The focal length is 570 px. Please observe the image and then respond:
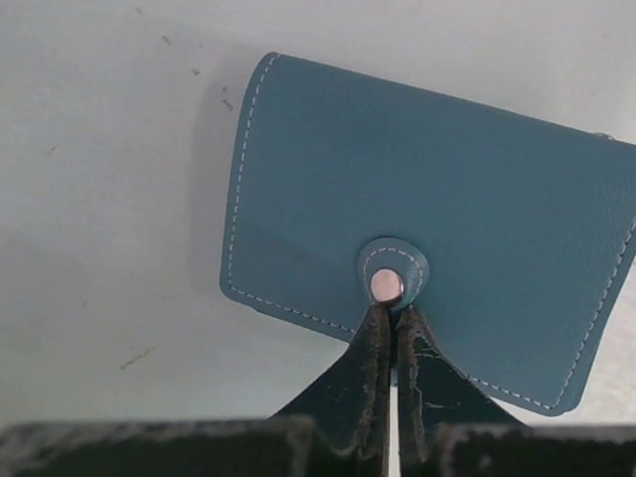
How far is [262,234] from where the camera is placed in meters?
0.158

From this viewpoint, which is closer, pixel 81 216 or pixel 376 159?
pixel 376 159

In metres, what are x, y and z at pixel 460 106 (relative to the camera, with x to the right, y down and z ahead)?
(0.035, -0.032, 0.137)

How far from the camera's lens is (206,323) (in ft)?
0.677

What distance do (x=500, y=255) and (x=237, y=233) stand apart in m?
0.072

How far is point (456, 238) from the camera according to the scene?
0.138 meters

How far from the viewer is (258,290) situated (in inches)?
6.40

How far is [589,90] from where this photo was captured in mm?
183

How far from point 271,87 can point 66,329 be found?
12.3 cm

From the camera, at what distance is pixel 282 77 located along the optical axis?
15.1 centimetres

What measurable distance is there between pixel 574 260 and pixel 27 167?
189 millimetres

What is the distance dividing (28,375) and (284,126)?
0.459ft

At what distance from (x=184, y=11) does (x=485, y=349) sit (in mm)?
155

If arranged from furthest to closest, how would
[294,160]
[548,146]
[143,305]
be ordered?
1. [143,305]
2. [294,160]
3. [548,146]

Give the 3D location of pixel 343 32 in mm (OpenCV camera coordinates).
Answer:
(9, -71, 198)

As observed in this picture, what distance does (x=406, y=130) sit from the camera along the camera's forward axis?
14.0 centimetres

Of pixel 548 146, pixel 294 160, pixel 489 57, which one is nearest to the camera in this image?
pixel 548 146

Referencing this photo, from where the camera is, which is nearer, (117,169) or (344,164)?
(344,164)

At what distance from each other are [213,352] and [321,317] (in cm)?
6.4

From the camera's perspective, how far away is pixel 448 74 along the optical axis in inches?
7.53

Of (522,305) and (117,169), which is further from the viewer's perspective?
(117,169)

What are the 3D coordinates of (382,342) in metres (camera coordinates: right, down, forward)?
(0.013, 0.021, 0.114)

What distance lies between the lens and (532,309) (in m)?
0.134
